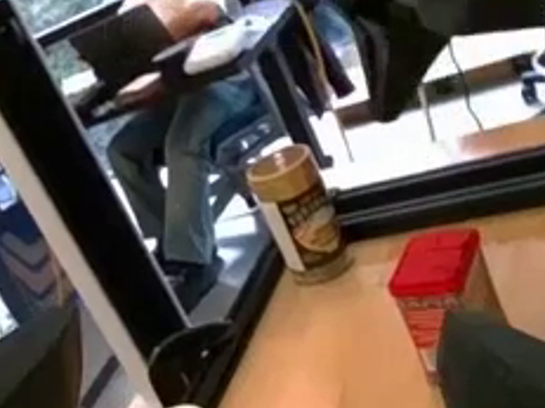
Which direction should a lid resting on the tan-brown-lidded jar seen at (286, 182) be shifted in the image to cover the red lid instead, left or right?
right
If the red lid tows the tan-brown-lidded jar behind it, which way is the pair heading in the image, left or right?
right
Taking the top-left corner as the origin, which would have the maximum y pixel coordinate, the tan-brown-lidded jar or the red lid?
the red lid
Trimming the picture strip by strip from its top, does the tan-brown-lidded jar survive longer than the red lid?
no
